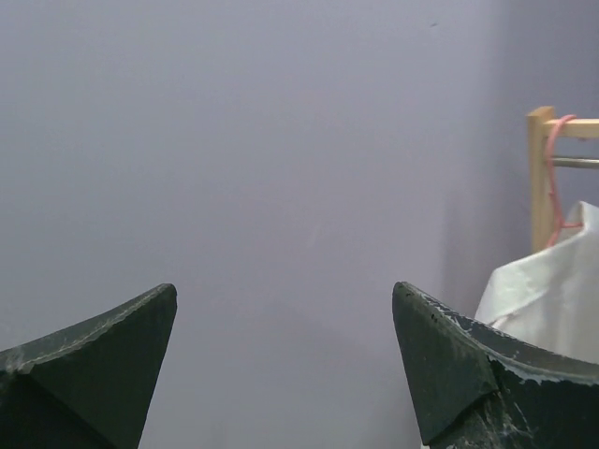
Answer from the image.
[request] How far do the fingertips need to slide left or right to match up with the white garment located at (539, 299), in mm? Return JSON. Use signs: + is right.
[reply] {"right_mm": 228}
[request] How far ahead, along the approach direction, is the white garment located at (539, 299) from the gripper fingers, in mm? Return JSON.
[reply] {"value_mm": 93}
